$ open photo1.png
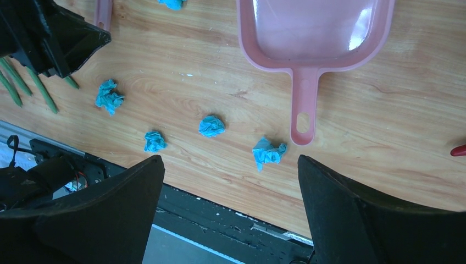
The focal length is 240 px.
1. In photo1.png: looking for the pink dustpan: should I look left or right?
Right
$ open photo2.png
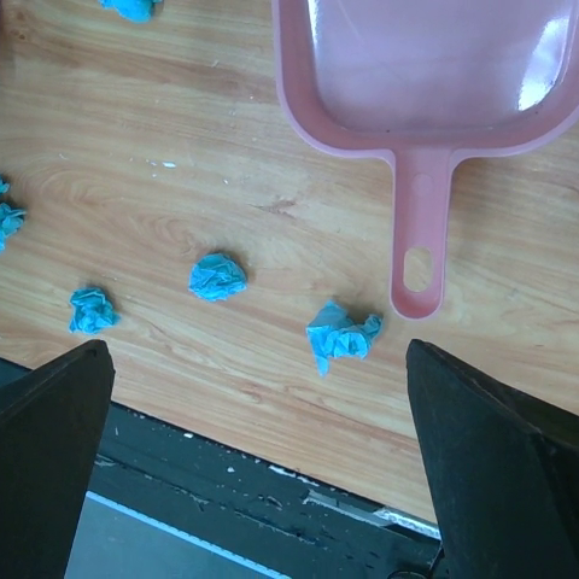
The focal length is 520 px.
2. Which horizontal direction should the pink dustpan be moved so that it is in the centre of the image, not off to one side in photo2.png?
Left
